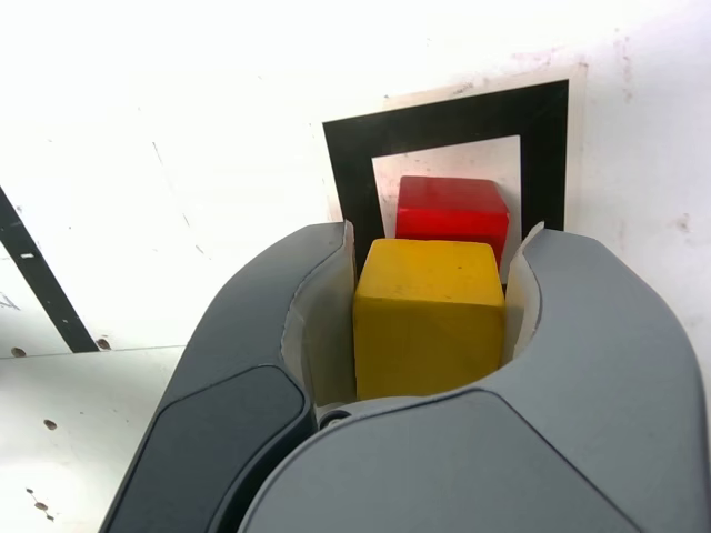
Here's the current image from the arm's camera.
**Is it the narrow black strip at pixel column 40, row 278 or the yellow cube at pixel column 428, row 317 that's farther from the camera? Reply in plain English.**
The narrow black strip.

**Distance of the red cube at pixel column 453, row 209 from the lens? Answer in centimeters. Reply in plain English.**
I'd say 15.6 centimeters.

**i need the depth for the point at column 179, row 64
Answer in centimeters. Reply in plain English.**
I'd say 17.8 centimeters.

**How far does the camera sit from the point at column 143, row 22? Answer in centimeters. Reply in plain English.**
That's 17.2 centimeters.

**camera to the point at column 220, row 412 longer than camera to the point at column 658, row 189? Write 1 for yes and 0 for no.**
0

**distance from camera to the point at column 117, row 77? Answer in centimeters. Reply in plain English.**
I'd estimate 18.4 centimeters.

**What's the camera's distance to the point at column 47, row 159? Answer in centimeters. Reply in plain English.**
20.7 centimeters or so.

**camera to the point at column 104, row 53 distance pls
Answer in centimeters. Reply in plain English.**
About 18.0 centimeters.

